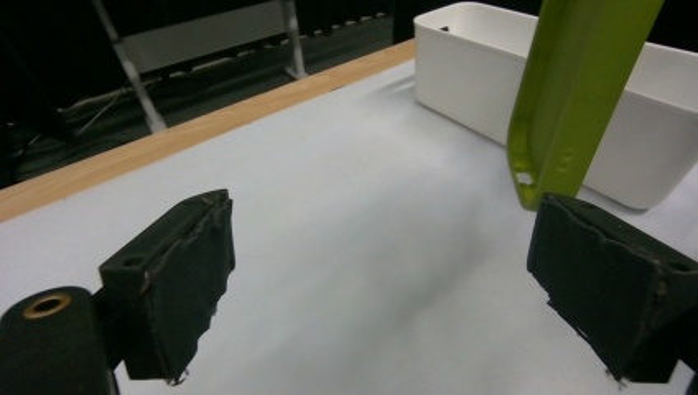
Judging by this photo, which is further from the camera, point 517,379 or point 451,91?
point 451,91

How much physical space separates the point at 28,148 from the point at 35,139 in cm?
5.2

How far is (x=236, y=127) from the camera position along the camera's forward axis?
1.506 ft

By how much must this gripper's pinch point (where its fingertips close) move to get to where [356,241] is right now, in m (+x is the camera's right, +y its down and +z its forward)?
(-0.004, 0.027, 0.172)

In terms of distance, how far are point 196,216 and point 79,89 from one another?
7.339 feet

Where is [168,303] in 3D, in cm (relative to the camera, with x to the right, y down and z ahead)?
(-3.3, 1.9, 6.5)

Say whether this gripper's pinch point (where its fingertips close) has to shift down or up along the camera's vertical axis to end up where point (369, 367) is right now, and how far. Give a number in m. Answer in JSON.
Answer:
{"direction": "down", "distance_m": 0.095}

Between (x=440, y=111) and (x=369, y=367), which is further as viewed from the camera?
(x=440, y=111)

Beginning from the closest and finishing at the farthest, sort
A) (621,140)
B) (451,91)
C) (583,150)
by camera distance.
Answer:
(583,150)
(621,140)
(451,91)

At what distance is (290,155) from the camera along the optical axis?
1.229ft

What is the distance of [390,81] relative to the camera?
0.484m

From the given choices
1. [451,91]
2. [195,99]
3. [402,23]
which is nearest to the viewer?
[451,91]

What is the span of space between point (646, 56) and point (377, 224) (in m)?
0.274

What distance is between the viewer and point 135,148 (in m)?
0.435

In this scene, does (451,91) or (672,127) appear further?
(451,91)

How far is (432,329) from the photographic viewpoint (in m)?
0.229

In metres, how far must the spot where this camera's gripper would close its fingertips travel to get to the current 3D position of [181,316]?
0.063

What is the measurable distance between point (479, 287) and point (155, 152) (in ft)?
1.269

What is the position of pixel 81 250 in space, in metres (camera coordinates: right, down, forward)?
(-0.222, 0.044, 0.294)

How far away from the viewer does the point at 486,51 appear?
1.054 ft

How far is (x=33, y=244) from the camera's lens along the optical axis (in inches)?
11.89

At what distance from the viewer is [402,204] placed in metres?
0.312

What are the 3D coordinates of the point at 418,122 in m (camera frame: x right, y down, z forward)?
(0.079, -0.086, 0.406)

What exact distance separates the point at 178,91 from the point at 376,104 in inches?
70.76

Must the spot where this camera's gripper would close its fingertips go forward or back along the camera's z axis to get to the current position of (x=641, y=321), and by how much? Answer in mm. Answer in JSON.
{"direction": "back", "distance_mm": 57}

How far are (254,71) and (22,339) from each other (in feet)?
7.136

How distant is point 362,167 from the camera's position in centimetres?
35.3
